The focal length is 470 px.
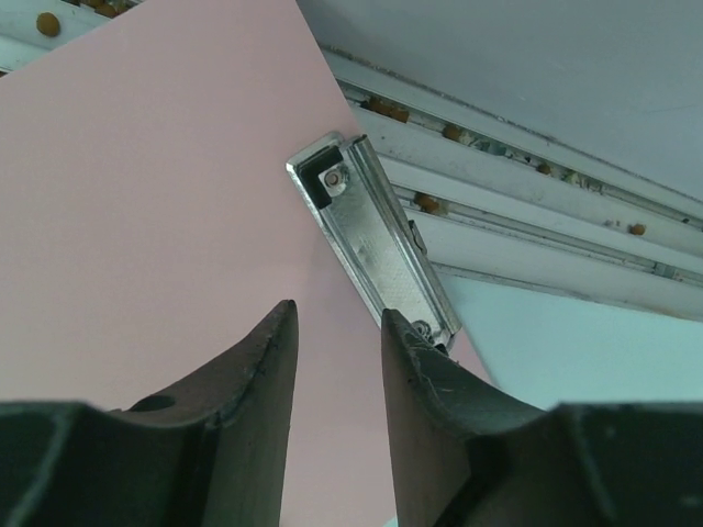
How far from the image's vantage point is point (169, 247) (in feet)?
0.49

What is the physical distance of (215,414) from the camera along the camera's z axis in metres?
0.07

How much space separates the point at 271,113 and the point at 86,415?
133mm

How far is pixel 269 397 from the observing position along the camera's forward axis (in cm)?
9.3

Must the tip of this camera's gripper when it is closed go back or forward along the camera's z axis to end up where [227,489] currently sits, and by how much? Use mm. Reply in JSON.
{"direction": "back", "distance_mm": 89}

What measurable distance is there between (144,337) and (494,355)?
152mm

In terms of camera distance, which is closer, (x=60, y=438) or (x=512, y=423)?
(x=60, y=438)

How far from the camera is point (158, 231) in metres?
0.15

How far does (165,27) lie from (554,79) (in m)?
0.15

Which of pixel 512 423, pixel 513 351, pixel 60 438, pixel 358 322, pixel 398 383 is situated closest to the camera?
pixel 60 438

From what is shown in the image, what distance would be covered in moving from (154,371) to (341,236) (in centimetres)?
7.8

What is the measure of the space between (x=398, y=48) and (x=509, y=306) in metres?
0.12

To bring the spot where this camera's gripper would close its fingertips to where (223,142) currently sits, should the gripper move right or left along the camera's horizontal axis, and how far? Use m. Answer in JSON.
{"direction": "left", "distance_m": 0.036}

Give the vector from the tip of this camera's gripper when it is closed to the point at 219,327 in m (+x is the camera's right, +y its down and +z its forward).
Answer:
(-0.041, 0.004, 0.012)

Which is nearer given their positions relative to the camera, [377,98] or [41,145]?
[41,145]

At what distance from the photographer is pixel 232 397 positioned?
0.264ft

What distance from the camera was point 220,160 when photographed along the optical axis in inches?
5.90

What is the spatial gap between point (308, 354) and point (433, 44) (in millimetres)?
134

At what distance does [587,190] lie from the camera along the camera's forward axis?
29.6 centimetres

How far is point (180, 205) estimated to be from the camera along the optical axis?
5.82 inches

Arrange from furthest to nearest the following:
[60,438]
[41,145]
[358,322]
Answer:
[358,322], [41,145], [60,438]

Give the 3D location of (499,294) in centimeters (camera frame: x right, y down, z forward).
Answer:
(6.7, 1.4, 21.6)

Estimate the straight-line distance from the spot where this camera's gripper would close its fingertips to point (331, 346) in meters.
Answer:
0.04

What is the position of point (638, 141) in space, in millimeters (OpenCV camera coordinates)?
(154, -66, 254)

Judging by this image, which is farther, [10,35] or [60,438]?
[10,35]

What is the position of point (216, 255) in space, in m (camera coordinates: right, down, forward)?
(-0.045, -0.003, 0.156)

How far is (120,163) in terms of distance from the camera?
13.8 centimetres
